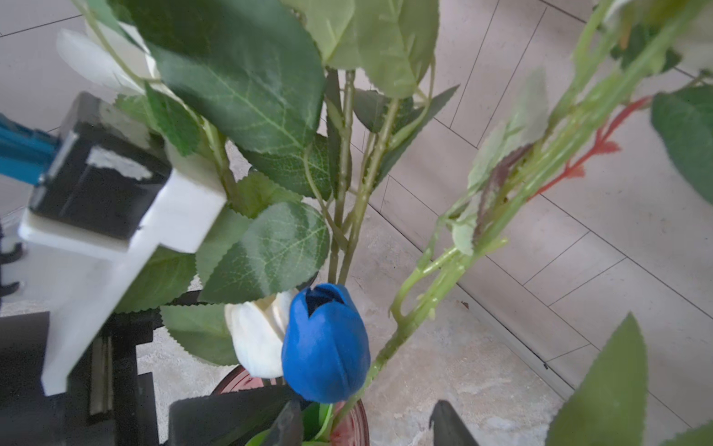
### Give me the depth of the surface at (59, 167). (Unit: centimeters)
I'd say 9.0cm.

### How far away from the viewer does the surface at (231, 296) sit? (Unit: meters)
It's roughly 0.120m from the lens.

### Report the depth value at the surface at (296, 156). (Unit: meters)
Roughly 0.121m.

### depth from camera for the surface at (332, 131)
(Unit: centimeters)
Looks like 12.7cm.

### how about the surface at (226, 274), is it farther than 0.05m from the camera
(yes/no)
Yes.

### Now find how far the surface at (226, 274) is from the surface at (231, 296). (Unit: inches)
Roughly 0.3in in a straight line.

